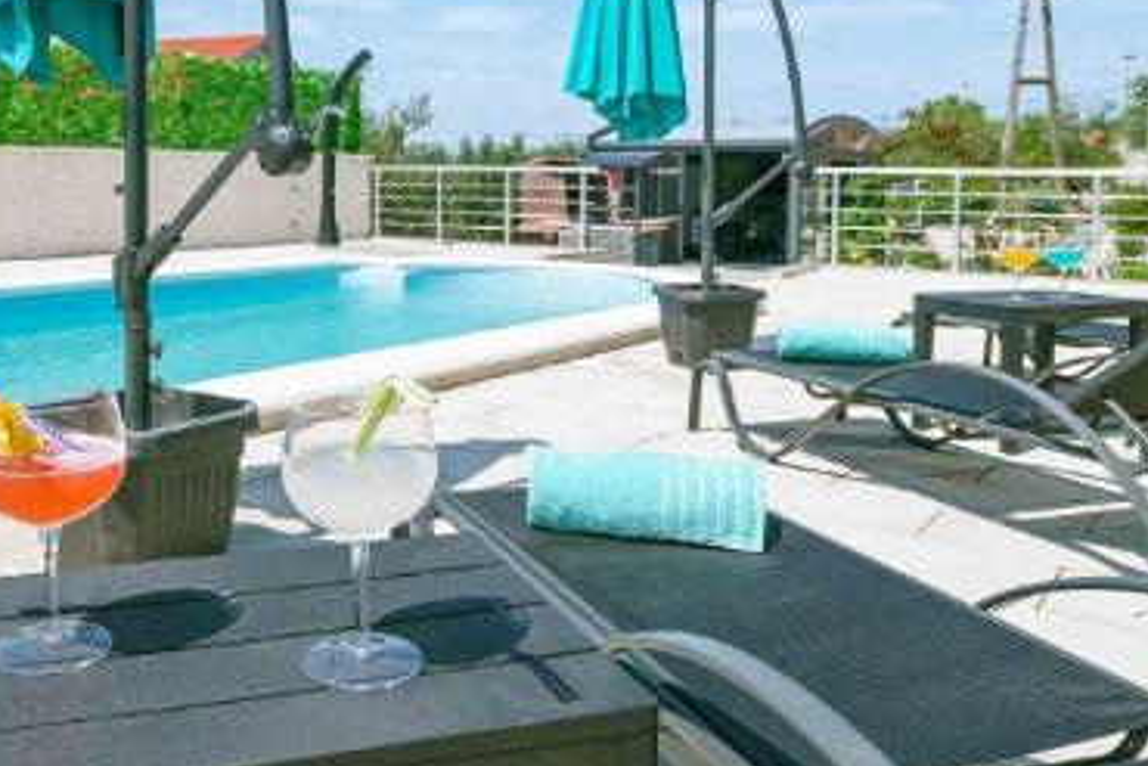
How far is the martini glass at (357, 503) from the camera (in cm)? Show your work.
Opposite edges: (351, 390), (386, 690)
Real size ≈ 33.2 cm
Size in the image = √((386 − 351)² + (690 − 390)²) = 302 px
Focal length ≈ 1140 px
Depth = focal length × real size ÷ size in the image = 1140 × 33.2 ÷ 302 = 125.3 cm
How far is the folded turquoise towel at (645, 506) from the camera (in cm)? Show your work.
Opposite edges: (524, 481), (768, 506)
Real size ≈ 42.2 cm
Size in the image = √((768 − 524)² + (506 − 481)²) = 245 px
Depth = focal length × real size ÷ size in the image = 1140 × 42.2 ÷ 245 = 196.4 cm
